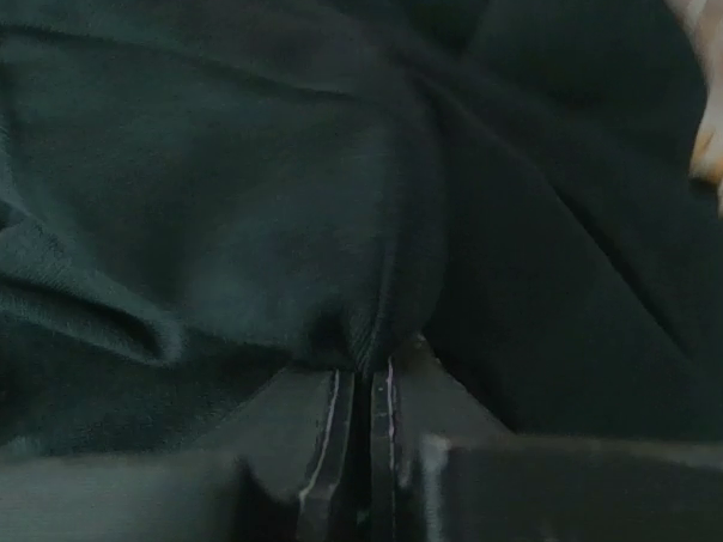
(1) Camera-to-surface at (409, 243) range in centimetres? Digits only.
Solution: 11.9
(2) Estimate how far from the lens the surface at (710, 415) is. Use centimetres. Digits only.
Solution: 15.7
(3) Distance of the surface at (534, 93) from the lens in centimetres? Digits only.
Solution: 16.6
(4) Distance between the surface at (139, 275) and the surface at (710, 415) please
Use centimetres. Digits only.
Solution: 11.5
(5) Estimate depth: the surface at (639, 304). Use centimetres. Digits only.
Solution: 15.4
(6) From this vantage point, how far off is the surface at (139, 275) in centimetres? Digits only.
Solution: 12.5
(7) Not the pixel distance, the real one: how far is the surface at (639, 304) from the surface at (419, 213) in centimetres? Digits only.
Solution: 5.8
